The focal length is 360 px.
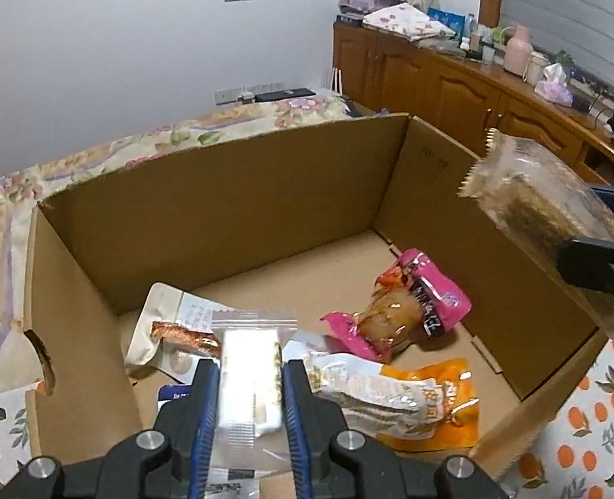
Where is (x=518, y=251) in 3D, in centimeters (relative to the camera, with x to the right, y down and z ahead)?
(15.7, -0.1, 23.5)

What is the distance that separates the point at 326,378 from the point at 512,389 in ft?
0.532

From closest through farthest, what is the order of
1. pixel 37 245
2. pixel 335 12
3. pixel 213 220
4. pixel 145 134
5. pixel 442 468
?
pixel 442 468, pixel 37 245, pixel 213 220, pixel 145 134, pixel 335 12

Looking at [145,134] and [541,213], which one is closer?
[541,213]

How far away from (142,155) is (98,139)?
930 mm

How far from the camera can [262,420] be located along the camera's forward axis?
0.324 ft

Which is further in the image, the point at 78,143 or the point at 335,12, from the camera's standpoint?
the point at 335,12

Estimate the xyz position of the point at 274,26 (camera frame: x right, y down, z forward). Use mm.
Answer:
(-133, -1258, 1756)

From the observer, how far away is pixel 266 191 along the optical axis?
0.273 m

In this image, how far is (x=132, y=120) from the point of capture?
1687 millimetres

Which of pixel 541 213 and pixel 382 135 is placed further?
pixel 382 135

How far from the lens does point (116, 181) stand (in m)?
0.204

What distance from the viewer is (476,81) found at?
1.273 metres

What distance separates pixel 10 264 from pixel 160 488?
2.716 feet

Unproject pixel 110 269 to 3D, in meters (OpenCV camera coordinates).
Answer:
(-0.143, 0.013, 0.237)

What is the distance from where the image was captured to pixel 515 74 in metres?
1.313

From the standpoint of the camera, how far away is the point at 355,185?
1.042ft

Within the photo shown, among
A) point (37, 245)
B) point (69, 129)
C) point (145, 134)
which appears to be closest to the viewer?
point (37, 245)

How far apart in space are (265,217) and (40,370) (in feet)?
1.527

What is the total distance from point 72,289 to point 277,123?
3.590ft

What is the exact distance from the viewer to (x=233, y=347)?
0.396ft

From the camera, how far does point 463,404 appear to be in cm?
21.7

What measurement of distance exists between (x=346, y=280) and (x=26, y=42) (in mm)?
1821
